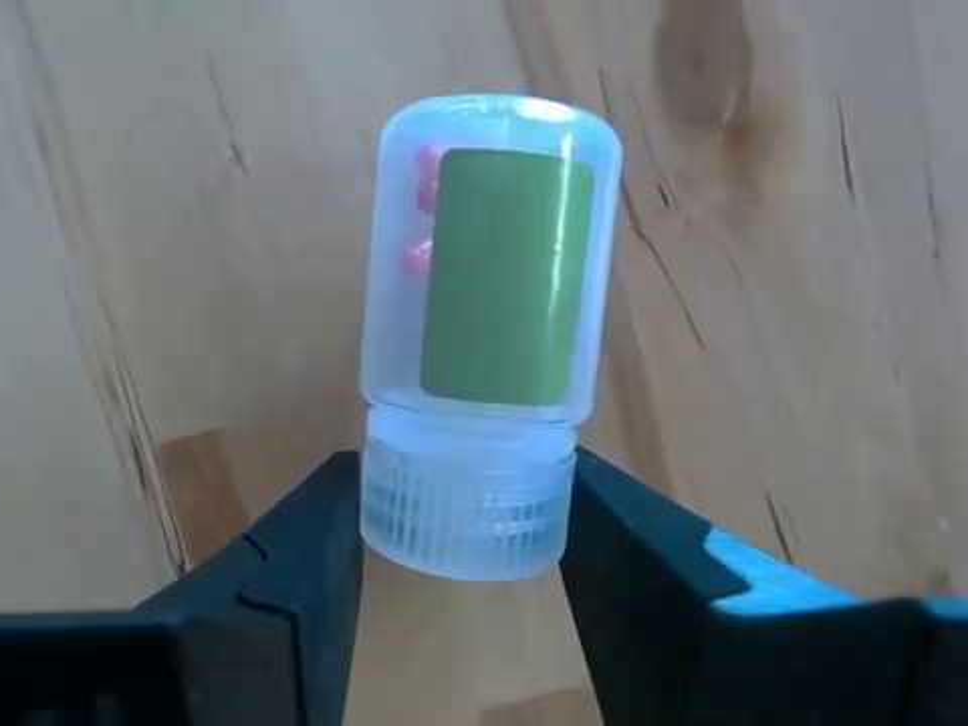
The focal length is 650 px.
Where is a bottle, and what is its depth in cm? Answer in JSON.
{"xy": [497, 194], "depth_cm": 8.1}
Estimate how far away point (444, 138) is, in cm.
8.3
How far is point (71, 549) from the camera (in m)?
0.12
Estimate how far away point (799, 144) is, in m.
0.11
